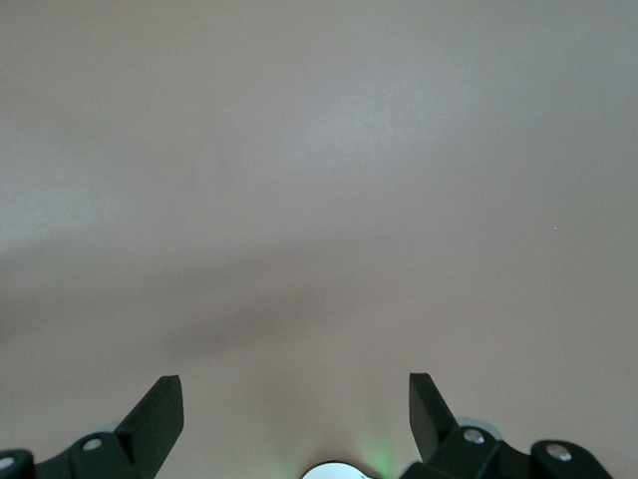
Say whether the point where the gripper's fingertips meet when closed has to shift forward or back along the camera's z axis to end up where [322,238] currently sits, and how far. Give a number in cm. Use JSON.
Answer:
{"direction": "forward", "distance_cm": 50.3}

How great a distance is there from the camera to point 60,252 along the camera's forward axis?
2.212ft

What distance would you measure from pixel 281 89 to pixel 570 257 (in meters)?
0.572

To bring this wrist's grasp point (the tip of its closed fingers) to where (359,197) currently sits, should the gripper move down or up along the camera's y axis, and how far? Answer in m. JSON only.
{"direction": "up", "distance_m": 0.134}

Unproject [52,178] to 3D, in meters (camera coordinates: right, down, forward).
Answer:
(-0.460, -0.107, 0.653)

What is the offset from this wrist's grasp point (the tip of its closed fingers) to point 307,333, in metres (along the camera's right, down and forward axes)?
(-0.014, 0.107, 0.531)

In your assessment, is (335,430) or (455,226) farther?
(335,430)

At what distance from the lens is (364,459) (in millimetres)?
737

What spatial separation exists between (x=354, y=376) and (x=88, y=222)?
0.546 meters

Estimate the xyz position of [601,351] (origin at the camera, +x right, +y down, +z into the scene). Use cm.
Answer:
(51.0, 20.2, 69.6)

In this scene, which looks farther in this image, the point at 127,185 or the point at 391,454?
the point at 391,454

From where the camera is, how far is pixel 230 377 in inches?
27.99

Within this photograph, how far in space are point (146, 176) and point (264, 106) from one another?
0.765ft

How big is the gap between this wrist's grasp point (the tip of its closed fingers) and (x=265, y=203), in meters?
0.516

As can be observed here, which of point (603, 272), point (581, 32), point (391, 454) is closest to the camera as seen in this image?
point (581, 32)

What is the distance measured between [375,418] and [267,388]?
210mm

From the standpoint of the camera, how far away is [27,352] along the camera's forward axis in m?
0.705

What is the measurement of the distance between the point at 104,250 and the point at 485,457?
0.717 m

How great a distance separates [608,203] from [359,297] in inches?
17.88

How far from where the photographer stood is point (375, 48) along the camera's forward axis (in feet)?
2.012

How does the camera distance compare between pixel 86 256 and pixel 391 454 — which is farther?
pixel 391 454

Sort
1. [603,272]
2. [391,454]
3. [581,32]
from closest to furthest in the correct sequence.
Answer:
[581,32]
[603,272]
[391,454]

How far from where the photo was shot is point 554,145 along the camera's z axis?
0.636m

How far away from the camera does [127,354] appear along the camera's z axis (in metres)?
0.704

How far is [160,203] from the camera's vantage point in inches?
25.93

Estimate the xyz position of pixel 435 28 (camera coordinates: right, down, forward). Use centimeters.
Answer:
(18.0, -33.7, 60.7)

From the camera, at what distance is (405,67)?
61.8 centimetres
